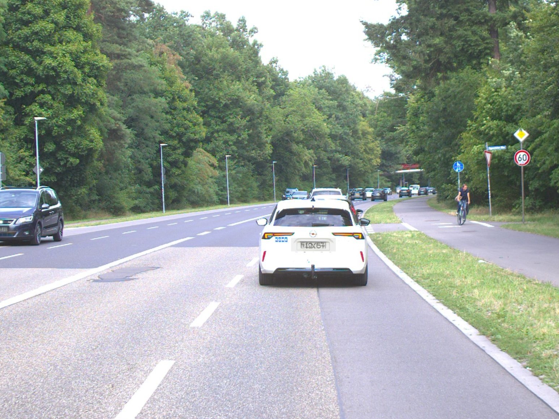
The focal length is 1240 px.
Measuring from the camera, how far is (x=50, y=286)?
2025cm

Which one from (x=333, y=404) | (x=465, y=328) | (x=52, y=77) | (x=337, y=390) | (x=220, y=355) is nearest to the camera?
(x=333, y=404)

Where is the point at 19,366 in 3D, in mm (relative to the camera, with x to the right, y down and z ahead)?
(-2264, 1359, 10778)

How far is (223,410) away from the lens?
867 centimetres

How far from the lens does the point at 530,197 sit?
206 feet

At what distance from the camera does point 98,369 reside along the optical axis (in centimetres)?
1052

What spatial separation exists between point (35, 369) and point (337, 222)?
30.3 ft

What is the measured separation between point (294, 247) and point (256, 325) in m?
4.84

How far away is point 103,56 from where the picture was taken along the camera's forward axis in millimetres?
69963

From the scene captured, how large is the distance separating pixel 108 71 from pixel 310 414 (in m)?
63.2

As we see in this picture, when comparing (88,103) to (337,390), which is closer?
(337,390)

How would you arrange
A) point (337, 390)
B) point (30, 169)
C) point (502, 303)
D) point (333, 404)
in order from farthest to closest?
1. point (30, 169)
2. point (502, 303)
3. point (337, 390)
4. point (333, 404)

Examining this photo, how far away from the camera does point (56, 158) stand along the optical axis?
230 ft

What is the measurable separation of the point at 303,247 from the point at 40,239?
19.3m

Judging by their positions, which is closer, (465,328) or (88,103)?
(465,328)

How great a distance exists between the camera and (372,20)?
71417 millimetres

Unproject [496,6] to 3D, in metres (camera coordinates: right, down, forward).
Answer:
(12.27, -11.42, 70.54)

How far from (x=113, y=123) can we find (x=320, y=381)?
66562 millimetres

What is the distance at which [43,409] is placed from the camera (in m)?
8.60

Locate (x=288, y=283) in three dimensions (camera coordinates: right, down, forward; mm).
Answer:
(153, 1238, 20853)

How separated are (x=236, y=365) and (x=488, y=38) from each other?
59.8 metres

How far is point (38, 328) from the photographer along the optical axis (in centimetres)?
1388

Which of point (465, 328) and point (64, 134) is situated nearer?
point (465, 328)
